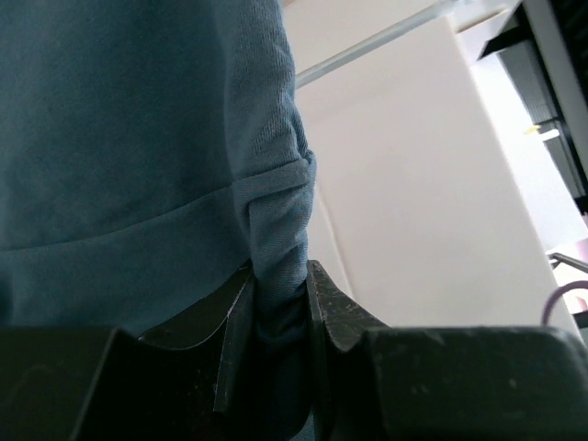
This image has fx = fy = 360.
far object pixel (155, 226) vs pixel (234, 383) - pixel (155, 226)
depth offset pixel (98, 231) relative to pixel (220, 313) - 7.6 cm
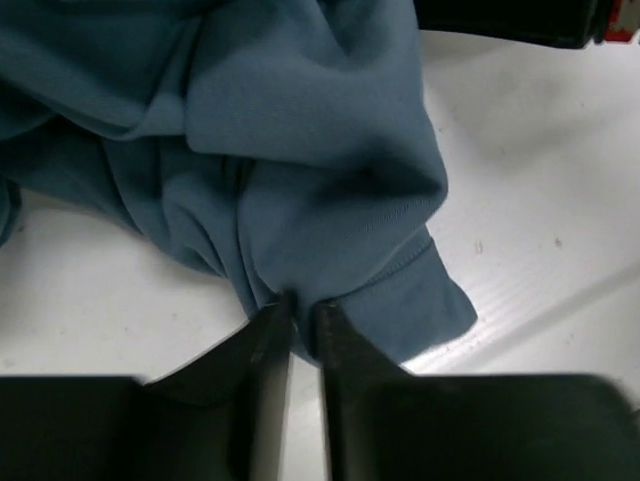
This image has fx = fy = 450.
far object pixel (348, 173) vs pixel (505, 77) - pixel (505, 77)
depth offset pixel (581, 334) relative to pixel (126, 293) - 3.6 cm
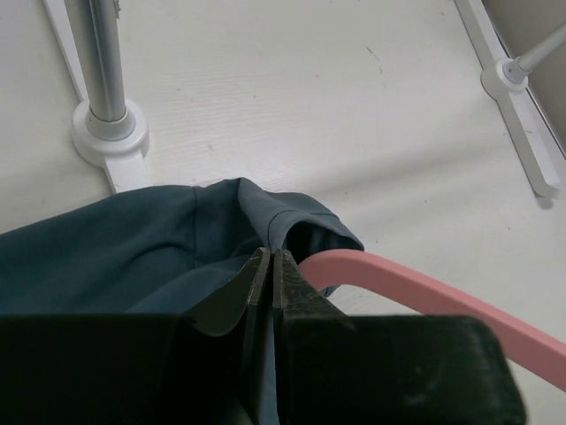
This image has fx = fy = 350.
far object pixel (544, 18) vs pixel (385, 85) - pixel (544, 18)
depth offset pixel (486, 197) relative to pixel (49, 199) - 16.0 cm
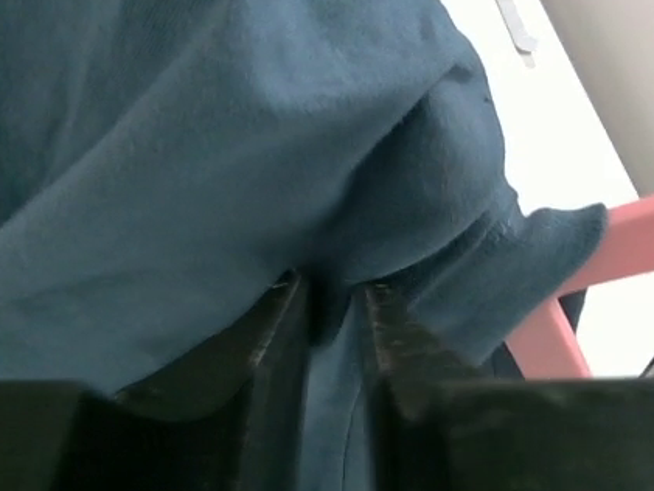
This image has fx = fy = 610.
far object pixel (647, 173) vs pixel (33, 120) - pixel (647, 173)
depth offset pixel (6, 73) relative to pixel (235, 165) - 2.1 cm
